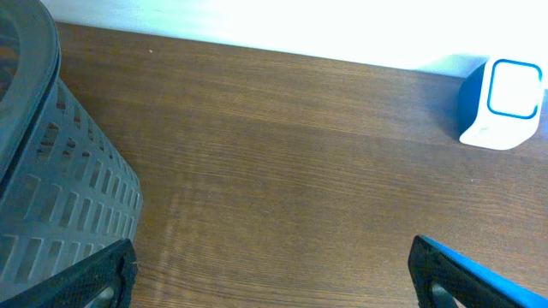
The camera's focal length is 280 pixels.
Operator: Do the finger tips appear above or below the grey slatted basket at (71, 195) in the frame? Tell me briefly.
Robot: In the frame, the finger tips are below the grey slatted basket at (71, 195).
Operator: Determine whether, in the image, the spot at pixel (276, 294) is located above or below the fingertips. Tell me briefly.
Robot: In the image, the spot at pixel (276, 294) is below the fingertips.
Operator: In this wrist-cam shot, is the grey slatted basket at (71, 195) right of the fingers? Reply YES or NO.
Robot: NO
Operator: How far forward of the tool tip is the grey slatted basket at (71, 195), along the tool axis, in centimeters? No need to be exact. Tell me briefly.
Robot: 11 cm ahead.
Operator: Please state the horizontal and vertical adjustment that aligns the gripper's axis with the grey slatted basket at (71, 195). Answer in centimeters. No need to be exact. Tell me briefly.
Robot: It's 16 cm to the left and 5 cm down.
